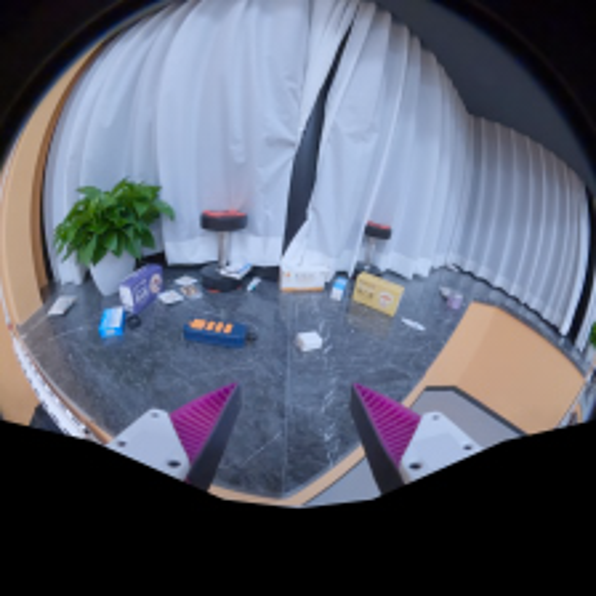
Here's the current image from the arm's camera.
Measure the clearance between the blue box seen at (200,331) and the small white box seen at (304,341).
12.7 centimetres

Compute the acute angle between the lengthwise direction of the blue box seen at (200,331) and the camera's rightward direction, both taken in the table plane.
3 deg

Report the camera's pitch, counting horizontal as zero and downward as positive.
27 deg

